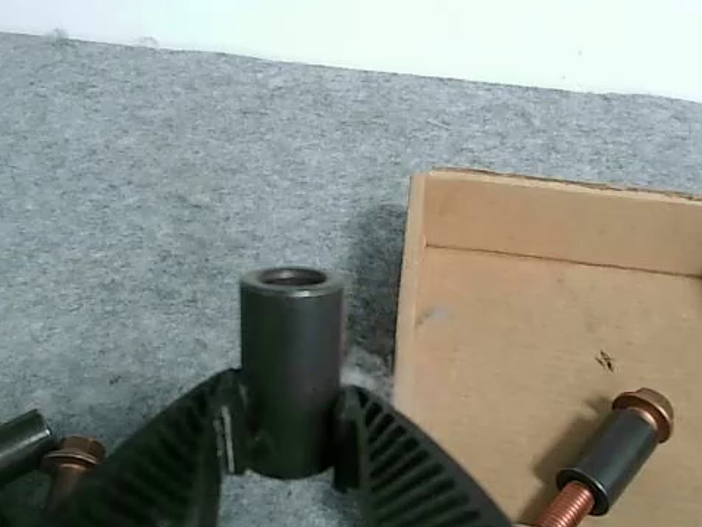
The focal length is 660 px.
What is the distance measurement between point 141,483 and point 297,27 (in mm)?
392

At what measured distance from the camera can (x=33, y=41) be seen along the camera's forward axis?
1.467 ft

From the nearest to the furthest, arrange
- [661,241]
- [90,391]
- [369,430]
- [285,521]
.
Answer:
[369,430]
[285,521]
[90,391]
[661,241]

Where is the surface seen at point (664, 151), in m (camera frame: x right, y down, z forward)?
(0.179, -0.064, 0.390)

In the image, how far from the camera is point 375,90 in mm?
425

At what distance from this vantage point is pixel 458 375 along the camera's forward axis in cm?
25.6

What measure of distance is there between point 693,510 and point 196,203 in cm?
24.3

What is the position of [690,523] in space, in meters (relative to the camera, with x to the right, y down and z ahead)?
(0.109, 0.083, 0.217)

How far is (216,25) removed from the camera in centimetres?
44.0

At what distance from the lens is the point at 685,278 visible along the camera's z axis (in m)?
0.306

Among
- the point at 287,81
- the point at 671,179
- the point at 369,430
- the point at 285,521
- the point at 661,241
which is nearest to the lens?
the point at 369,430

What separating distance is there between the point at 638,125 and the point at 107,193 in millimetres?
310

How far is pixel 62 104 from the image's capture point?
1.277 ft

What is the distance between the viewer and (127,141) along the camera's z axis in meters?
0.364

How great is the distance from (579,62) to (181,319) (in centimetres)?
31.0

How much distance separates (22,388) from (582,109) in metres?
0.351

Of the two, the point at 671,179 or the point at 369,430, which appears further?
the point at 671,179

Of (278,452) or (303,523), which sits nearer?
(278,452)

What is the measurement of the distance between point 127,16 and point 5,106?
0.108 metres

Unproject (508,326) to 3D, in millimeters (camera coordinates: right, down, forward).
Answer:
(65, 26, 277)

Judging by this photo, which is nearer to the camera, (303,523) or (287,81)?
(303,523)

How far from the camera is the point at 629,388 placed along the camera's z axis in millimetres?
257

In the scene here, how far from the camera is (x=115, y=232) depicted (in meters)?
0.306
